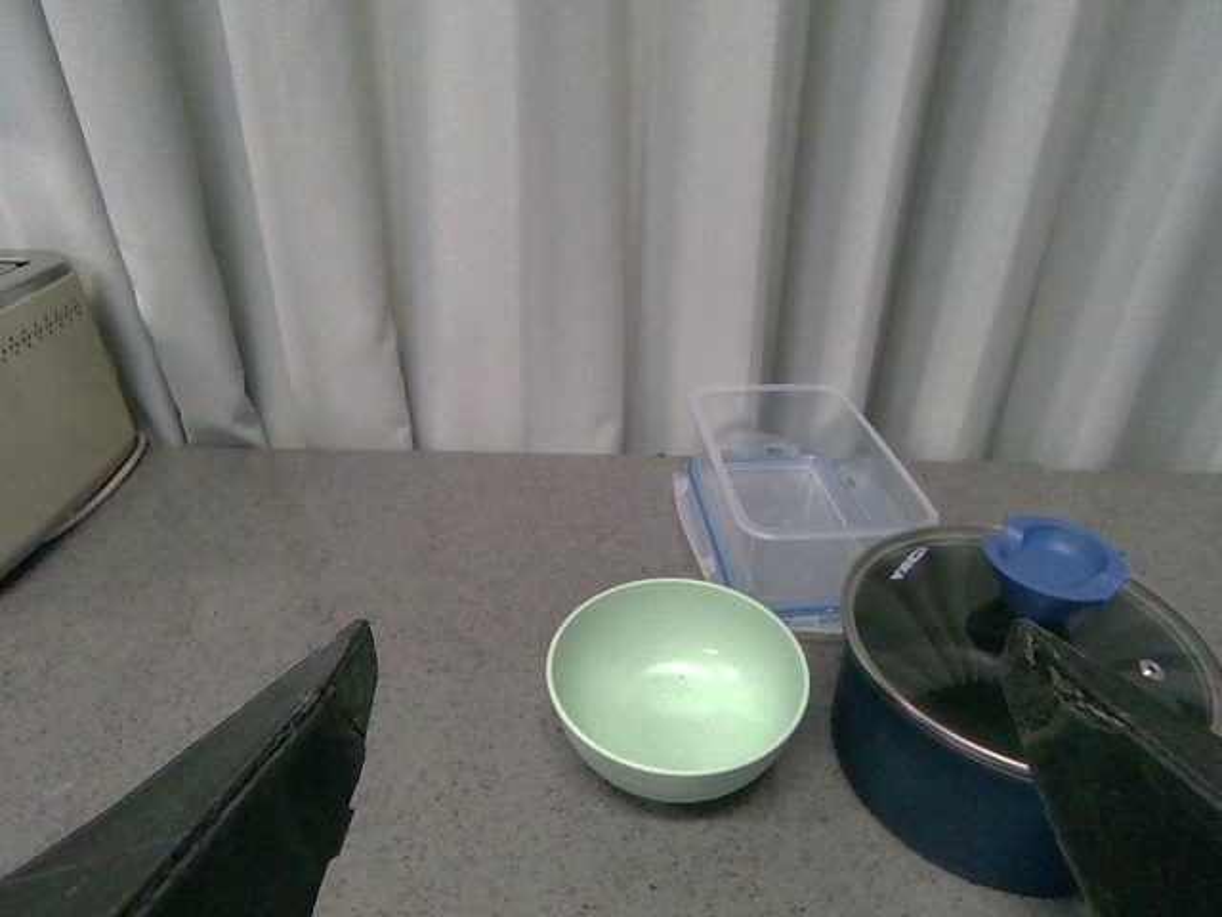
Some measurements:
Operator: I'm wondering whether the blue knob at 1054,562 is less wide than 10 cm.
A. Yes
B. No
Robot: A
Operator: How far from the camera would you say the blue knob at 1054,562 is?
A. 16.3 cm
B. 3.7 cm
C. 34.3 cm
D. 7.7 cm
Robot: C
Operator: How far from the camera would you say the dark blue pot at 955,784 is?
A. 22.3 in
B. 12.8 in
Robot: B
